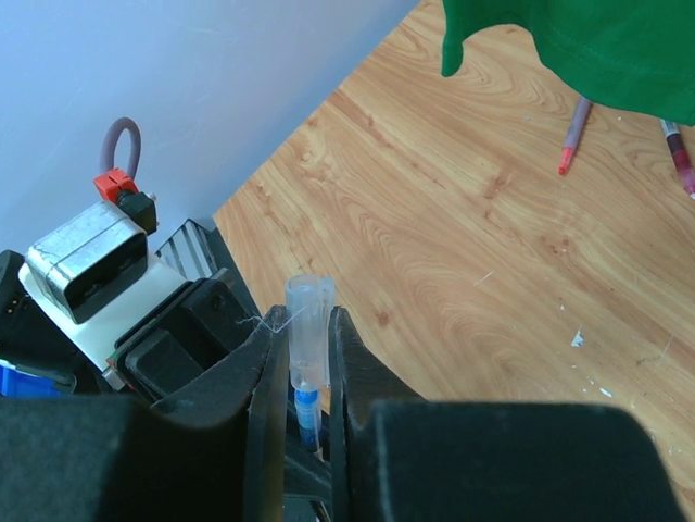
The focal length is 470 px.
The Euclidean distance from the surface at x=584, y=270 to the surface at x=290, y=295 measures 32cm.
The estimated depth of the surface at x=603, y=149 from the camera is 42cm.
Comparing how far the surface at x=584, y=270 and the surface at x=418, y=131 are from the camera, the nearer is the surface at x=584, y=270.
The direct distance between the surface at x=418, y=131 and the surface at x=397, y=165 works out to 5cm.
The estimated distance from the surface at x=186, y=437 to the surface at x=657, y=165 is 44cm.
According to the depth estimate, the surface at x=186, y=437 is 4cm from the camera.
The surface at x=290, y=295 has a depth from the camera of 14cm.
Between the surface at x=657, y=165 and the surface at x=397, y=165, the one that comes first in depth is the surface at x=657, y=165.
